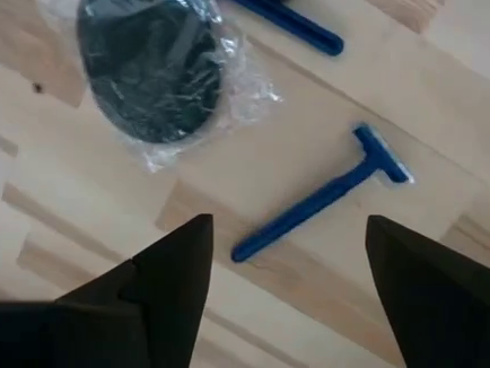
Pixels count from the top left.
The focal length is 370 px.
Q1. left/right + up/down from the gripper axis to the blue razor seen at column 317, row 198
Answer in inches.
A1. right: 1.0 in, then down: 1.4 in

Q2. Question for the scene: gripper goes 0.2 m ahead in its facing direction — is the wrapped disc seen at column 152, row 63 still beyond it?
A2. no

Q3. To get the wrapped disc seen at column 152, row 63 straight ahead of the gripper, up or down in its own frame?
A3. up

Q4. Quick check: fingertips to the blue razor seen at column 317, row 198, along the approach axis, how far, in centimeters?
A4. 9.7 cm

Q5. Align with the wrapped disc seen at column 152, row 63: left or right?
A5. left

